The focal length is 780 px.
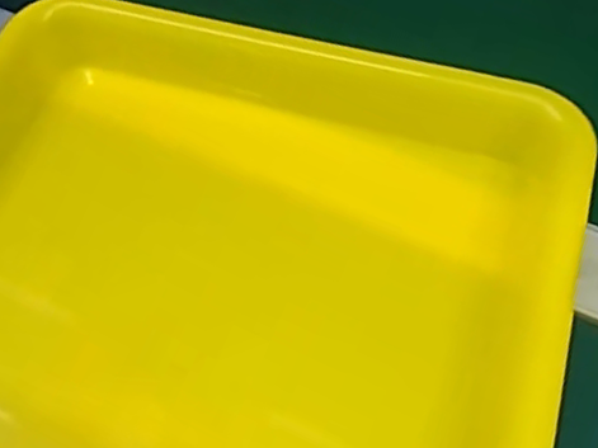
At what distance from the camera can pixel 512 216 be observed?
0.301m

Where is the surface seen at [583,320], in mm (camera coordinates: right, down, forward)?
(103, 35, 291)

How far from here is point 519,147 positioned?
12.18 inches

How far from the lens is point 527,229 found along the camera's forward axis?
0.952 ft

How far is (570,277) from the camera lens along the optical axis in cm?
26.8

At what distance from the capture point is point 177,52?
0.351 meters

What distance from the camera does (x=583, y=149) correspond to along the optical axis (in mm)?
295

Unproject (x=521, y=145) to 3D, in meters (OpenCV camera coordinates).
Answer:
(0.086, -0.031, 0.309)

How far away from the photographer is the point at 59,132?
332 millimetres

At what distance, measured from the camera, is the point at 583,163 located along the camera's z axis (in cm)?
29.2

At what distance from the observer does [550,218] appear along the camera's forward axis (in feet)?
0.926
